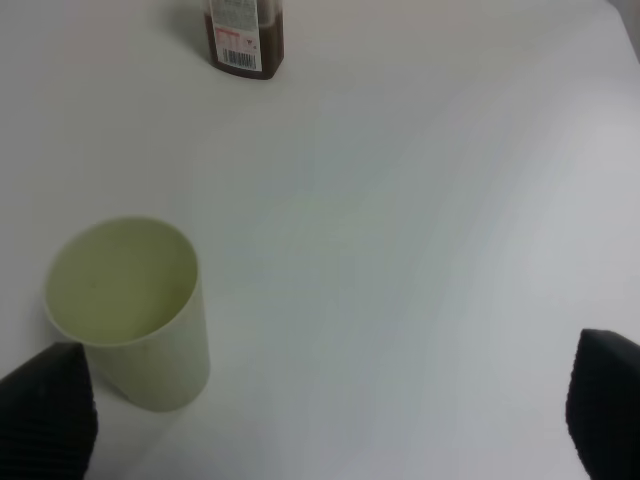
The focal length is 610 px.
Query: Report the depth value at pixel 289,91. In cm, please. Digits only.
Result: 53.8
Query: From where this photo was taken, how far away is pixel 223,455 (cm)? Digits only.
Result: 35.5
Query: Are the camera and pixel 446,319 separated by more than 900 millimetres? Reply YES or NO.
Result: NO
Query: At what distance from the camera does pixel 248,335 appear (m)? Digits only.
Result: 0.399
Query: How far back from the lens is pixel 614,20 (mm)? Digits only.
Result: 622
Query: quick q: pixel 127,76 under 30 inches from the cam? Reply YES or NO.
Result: YES
